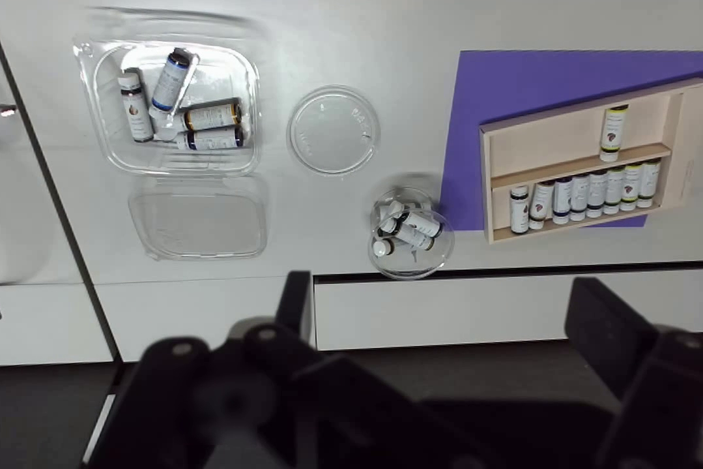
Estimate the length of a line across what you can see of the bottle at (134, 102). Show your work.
Real size ≈ 8.1 cm
Edges: (126, 70), (144, 141)
Apparent size = sqrt((144 - 126)^2 + (141 - 70)^2) = 73 px
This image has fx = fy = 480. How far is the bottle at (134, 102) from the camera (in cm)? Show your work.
Depth = focal length * real size / apparent size = 480 * 8.1 / 73 = 53.3 cm
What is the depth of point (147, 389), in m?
0.094
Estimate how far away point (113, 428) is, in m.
0.084
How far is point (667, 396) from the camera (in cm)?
8.9
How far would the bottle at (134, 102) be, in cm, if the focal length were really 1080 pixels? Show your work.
Depth = focal length * real size / apparent size = 1080 * 8.1 / 73 = 119.8 cm
